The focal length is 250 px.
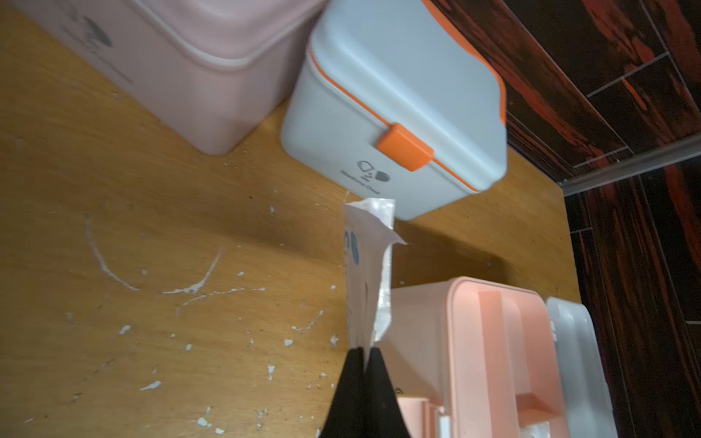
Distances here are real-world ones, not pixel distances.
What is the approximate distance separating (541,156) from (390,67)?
2.217ft

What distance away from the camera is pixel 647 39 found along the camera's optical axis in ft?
1.315

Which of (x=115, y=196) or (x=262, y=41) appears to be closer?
(x=262, y=41)

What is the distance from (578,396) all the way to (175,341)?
19.01 inches

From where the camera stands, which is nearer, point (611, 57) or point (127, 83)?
point (127, 83)

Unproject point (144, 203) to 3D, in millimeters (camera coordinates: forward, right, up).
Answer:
(215, -188, 15)

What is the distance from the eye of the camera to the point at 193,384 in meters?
0.202

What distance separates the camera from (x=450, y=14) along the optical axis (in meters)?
0.414

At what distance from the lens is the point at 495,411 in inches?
8.53

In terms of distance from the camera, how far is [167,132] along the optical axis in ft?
0.777

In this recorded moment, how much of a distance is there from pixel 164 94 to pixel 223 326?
189 millimetres

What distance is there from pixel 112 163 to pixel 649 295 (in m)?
0.935

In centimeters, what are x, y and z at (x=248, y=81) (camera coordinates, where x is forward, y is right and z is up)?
(18.6, -8.4, 9.9)

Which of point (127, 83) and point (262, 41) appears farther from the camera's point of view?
point (127, 83)

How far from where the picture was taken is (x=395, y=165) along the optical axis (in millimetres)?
252

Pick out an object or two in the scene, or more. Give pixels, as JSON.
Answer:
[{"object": "gauze packet", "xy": [368, 273]}]

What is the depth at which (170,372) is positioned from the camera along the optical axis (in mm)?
197

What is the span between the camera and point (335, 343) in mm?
270
